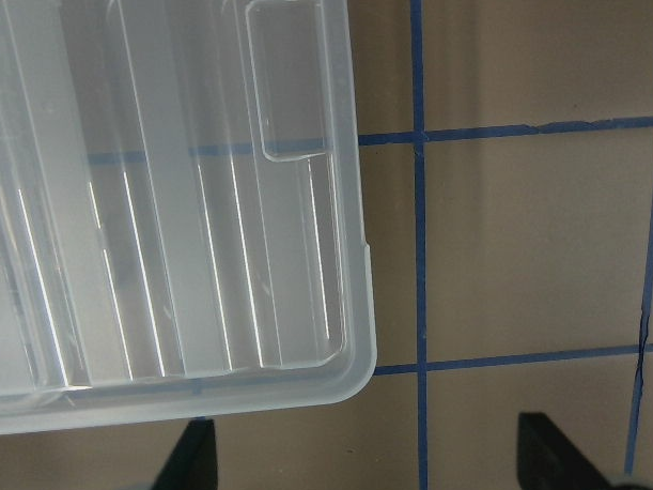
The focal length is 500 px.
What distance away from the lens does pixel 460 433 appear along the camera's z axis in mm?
549

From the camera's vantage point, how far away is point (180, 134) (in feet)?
1.509

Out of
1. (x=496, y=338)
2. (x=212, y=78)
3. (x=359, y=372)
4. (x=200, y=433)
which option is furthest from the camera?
(x=496, y=338)

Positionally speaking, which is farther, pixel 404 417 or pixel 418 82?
pixel 404 417

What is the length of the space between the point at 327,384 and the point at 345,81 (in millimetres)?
184

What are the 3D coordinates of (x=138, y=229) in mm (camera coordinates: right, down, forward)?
(-181, -15, 479)

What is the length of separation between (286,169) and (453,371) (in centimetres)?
27.6

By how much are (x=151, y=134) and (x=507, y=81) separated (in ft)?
1.089

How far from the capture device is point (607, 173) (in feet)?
1.590

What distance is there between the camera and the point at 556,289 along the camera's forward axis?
51.2 centimetres

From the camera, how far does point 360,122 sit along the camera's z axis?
0.465 metres

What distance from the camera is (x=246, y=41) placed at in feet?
1.454

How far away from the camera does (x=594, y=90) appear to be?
46.5 centimetres

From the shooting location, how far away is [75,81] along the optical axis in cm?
44.4

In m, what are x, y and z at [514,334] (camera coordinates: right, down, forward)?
(0.198, 0.094, 0.522)

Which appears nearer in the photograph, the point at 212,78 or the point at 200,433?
the point at 200,433

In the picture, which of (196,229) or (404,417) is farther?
(404,417)

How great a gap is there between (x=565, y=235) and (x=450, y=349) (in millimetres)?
164

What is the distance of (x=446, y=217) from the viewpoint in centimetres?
48.9

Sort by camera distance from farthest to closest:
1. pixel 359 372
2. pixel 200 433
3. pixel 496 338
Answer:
pixel 496 338
pixel 359 372
pixel 200 433

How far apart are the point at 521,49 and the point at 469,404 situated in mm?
363

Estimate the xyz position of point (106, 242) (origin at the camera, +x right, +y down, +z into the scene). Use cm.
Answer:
(-21.2, -0.3, 47.8)

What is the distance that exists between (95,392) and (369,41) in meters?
0.362
